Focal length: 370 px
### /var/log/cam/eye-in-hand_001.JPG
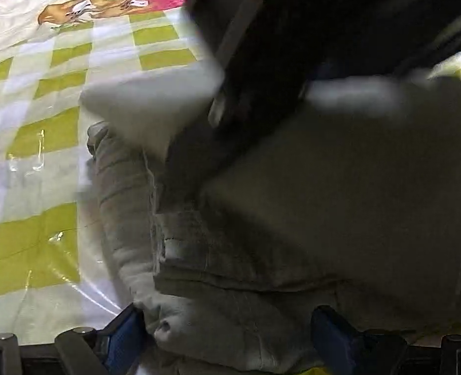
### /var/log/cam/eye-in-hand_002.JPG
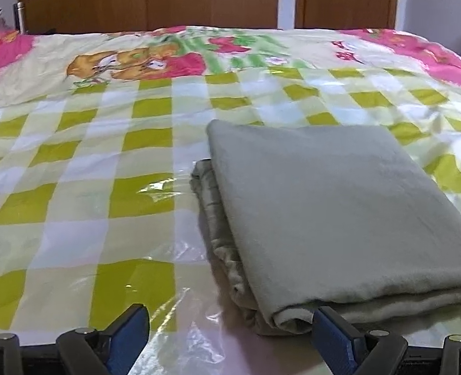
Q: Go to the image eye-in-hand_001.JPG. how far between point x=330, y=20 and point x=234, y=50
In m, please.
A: 0.018 metres
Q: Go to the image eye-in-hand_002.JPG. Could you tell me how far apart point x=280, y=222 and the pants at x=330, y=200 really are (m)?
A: 0.059 metres
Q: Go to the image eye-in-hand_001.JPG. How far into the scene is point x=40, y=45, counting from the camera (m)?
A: 0.460 metres
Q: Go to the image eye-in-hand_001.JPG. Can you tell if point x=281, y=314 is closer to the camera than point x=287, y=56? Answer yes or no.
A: no
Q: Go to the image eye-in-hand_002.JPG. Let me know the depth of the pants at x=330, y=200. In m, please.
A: 0.270 metres
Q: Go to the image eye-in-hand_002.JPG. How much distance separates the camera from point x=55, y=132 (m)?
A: 0.459 metres
